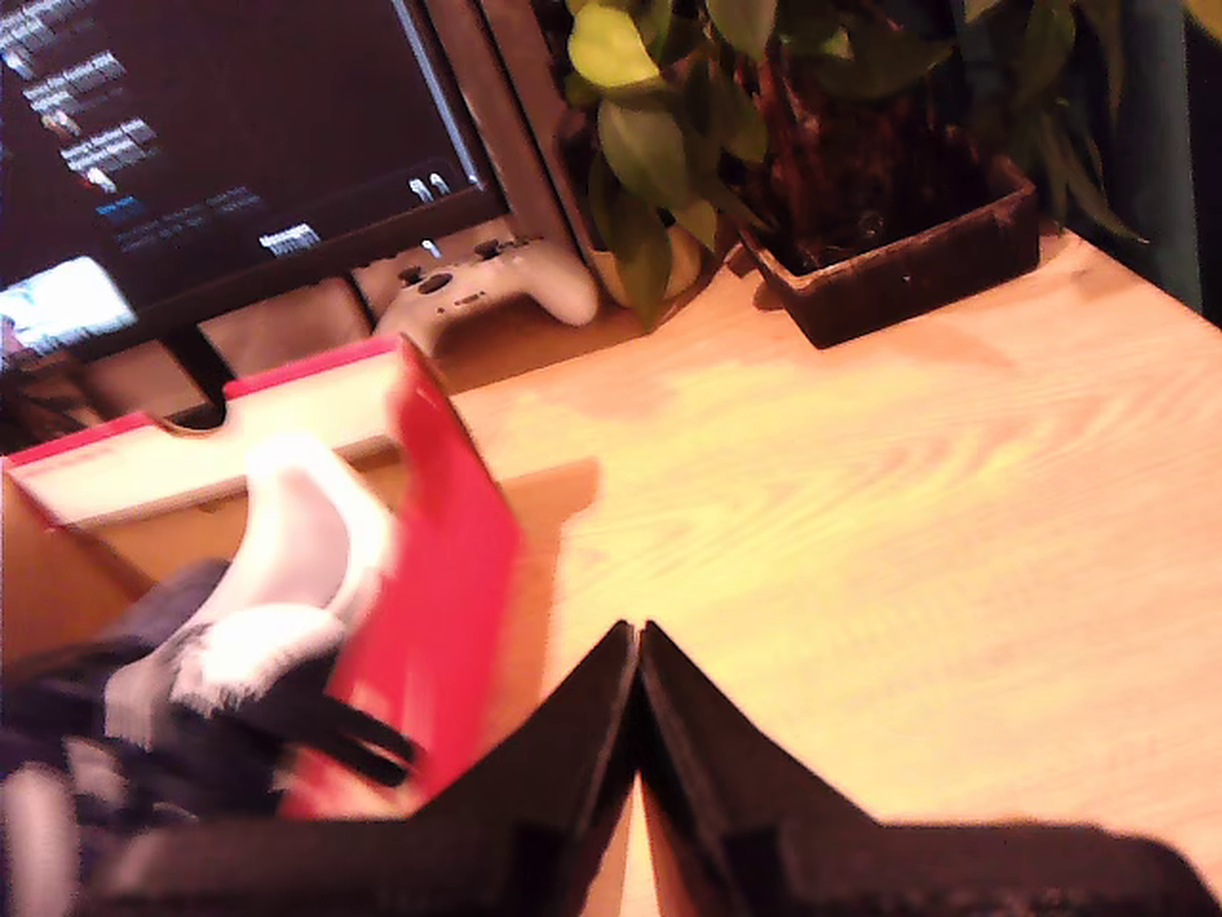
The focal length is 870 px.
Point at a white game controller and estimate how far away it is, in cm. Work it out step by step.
Pixel: (478, 287)
Opposite edges: (380, 319), (591, 275)
Span in pixels = sqrt((591 - 380)^2 + (319 - 275)^2) = 216 px
Actual span: about 14.8 cm
Distance from the camera = focal length * actual span / span in pixels = 870 * 14.8 / 216 = 59.6 cm
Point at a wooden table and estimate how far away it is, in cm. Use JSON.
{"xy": [917, 516], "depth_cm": 33.4}
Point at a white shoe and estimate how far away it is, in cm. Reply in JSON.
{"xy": [287, 554], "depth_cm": 29.5}
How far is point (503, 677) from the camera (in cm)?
34.5
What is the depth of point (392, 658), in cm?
29.2
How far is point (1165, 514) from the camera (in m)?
0.295
